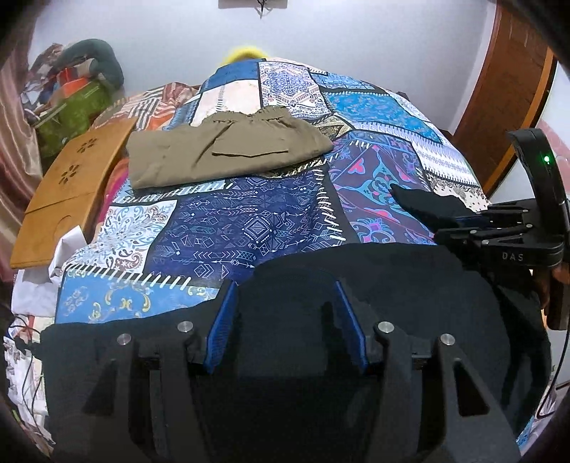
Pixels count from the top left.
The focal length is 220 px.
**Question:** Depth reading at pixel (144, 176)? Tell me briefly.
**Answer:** Looks like 26.9 centimetres.

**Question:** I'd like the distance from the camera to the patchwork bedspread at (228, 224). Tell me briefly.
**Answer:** Roughly 24.0 centimetres from the viewpoint.

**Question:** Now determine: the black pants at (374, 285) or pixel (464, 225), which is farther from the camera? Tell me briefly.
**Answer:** Looks like pixel (464, 225).

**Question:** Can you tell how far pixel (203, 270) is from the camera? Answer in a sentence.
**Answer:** It's roughly 18.9 centimetres from the lens.

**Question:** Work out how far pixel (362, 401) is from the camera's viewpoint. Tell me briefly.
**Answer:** Close to 7.4 centimetres.

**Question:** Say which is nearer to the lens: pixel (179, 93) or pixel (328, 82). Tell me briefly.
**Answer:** Should be pixel (328, 82).

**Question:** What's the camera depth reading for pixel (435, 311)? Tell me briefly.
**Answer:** 11.5 centimetres from the camera.

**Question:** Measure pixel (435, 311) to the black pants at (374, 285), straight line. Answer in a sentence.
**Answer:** The distance is about 5.0 centimetres.

